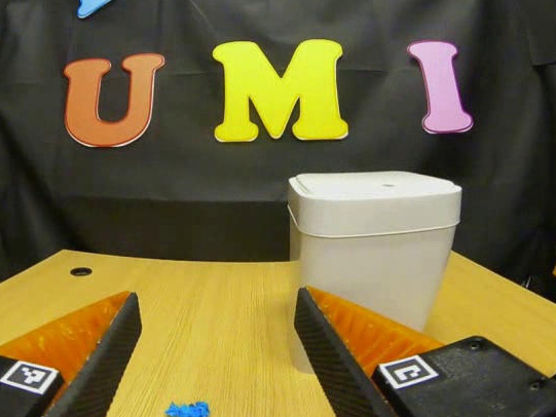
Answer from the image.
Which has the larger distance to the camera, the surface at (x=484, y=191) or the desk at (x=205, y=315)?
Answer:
the surface at (x=484, y=191)
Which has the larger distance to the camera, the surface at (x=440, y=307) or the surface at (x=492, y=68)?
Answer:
the surface at (x=492, y=68)
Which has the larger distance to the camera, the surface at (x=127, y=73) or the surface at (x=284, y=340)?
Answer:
the surface at (x=127, y=73)
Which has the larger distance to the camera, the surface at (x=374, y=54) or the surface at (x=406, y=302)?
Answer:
the surface at (x=374, y=54)
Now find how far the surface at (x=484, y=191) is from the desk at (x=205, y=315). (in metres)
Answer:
0.806 m
